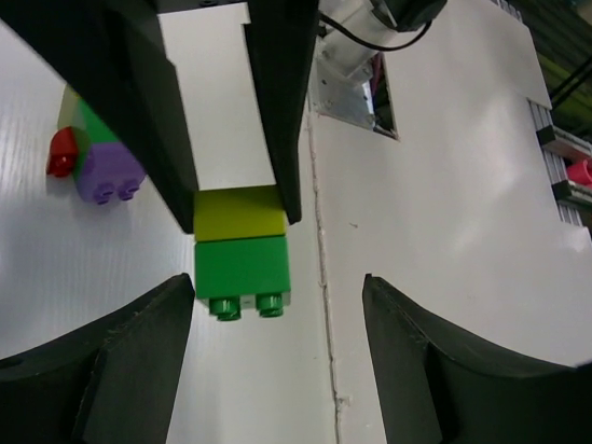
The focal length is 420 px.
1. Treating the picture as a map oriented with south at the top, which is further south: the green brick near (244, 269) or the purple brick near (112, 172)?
the purple brick
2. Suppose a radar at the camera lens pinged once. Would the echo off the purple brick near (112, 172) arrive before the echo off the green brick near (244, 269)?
no
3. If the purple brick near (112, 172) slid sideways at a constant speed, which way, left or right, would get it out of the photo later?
right
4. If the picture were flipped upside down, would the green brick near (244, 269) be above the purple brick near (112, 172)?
yes
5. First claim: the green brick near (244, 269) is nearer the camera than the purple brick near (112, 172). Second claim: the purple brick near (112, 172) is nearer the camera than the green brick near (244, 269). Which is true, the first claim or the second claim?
the first claim
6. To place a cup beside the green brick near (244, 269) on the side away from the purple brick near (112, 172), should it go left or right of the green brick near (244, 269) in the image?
right
